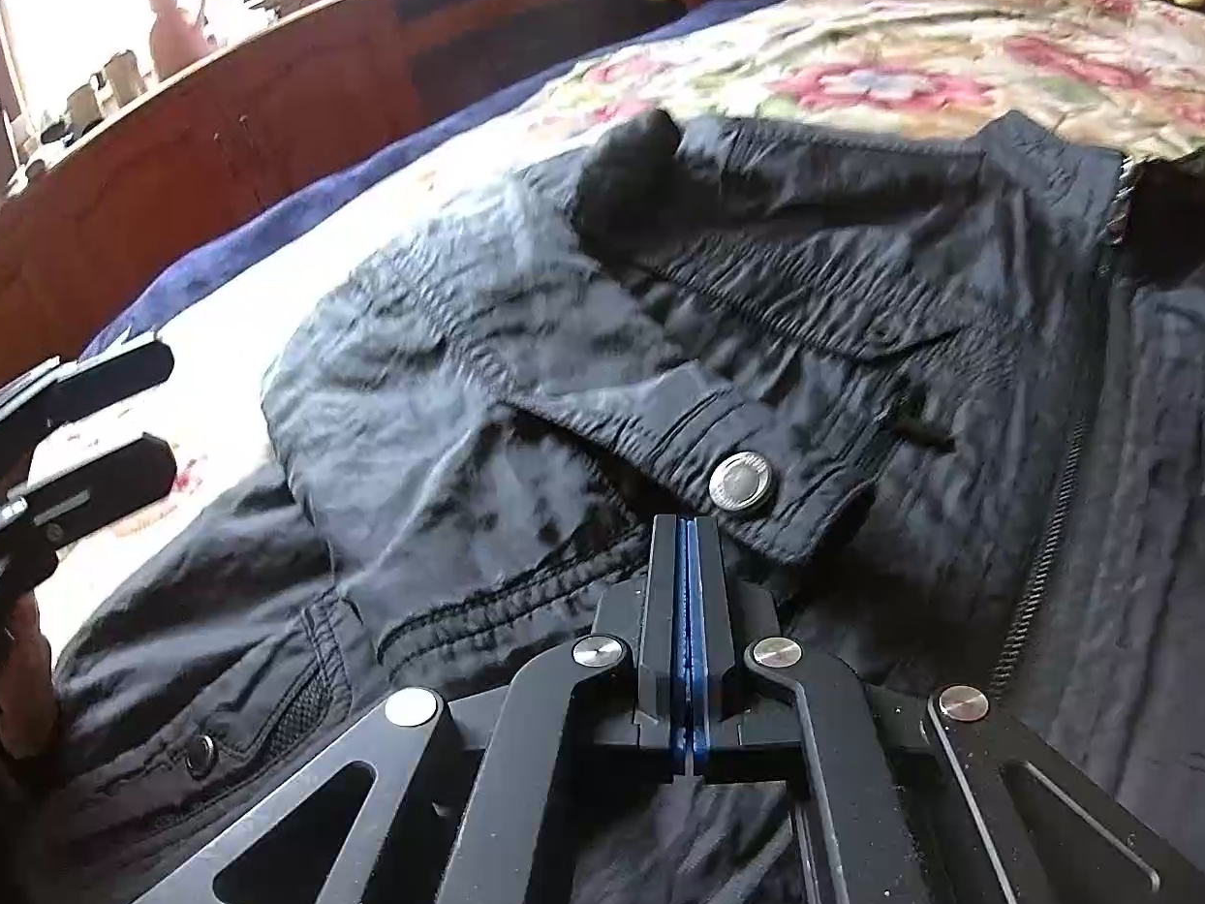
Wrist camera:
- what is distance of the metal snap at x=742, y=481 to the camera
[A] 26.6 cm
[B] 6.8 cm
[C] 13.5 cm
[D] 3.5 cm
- [C] 13.5 cm
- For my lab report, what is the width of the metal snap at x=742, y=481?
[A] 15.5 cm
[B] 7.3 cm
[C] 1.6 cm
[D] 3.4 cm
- [C] 1.6 cm
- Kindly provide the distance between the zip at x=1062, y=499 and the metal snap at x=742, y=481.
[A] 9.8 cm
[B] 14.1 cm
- [A] 9.8 cm
